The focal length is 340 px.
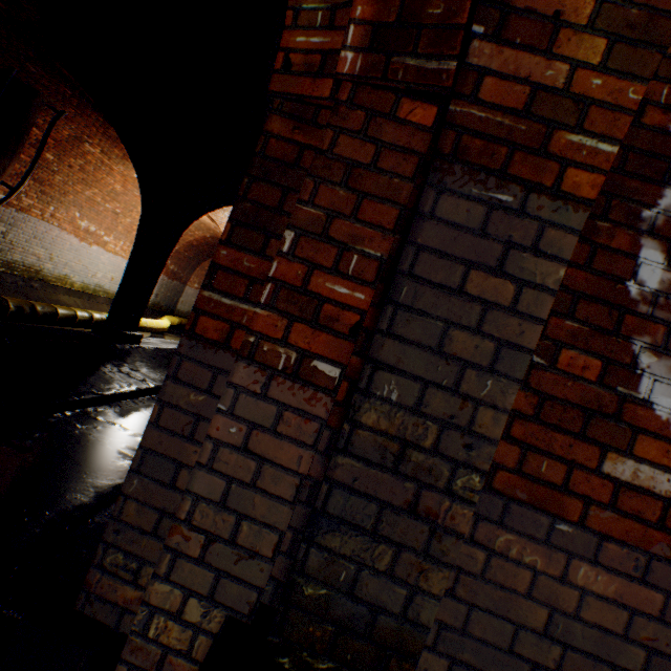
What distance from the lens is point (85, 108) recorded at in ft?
23.0

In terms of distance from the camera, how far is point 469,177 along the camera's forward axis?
100 cm

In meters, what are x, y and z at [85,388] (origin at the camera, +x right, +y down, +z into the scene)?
(-3.43, 0.73, 4.61)

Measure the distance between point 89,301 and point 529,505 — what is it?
13995 millimetres

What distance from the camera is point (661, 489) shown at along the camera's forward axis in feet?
3.59

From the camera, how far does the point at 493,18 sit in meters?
0.99

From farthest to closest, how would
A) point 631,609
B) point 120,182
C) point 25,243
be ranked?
1. point 120,182
2. point 25,243
3. point 631,609

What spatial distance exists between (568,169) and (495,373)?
0.63 meters

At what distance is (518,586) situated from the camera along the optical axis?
110cm

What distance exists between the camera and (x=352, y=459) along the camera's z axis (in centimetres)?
98

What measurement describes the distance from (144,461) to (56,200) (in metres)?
11.7

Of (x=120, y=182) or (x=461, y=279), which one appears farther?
(x=120, y=182)

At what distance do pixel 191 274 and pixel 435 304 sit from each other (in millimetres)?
18220

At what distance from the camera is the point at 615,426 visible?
1117 mm

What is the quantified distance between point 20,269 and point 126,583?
457 inches

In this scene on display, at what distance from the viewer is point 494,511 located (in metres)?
1.12

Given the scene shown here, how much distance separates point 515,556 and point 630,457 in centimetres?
50

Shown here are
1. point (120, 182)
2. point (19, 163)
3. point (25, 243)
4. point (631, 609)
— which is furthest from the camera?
point (120, 182)

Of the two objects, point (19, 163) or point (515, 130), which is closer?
point (515, 130)

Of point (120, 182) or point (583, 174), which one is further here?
point (120, 182)

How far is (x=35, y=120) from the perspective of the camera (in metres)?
7.21

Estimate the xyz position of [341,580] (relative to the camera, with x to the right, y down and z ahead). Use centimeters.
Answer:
(2, 70, 96)

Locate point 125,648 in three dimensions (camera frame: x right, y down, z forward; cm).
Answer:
(-67, 100, 107)
